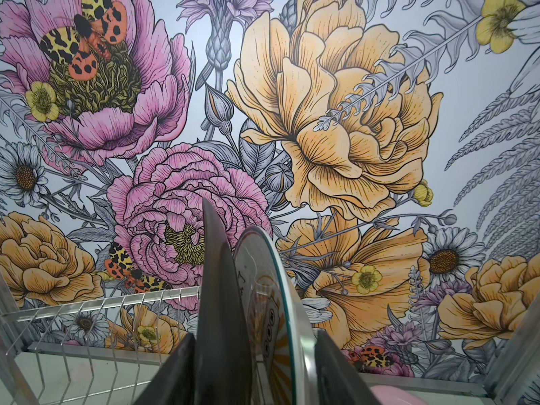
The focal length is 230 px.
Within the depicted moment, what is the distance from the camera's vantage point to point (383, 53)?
1.162 ft

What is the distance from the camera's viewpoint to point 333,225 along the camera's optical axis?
1.442 feet

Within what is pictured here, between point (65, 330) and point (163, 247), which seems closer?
point (163, 247)

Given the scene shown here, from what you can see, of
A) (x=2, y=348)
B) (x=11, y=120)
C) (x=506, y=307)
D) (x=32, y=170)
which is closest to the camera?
(x=2, y=348)

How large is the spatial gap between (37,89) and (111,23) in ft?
0.570

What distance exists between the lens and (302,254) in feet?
1.510

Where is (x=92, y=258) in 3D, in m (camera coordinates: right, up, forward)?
(-0.399, -0.117, 0.477)

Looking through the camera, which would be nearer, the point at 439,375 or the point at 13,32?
the point at 13,32

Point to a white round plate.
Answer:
(264, 280)

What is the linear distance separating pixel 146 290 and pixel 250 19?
0.537 metres

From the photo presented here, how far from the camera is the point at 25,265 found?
1.599 ft

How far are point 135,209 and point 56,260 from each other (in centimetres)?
25.1

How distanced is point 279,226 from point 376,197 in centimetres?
18.1

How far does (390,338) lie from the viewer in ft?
1.715

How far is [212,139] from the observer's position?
395mm

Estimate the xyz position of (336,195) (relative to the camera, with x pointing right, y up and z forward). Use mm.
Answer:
(120, 9, 422)

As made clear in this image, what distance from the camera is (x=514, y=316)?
1.623 feet

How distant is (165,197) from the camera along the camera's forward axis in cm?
42.9
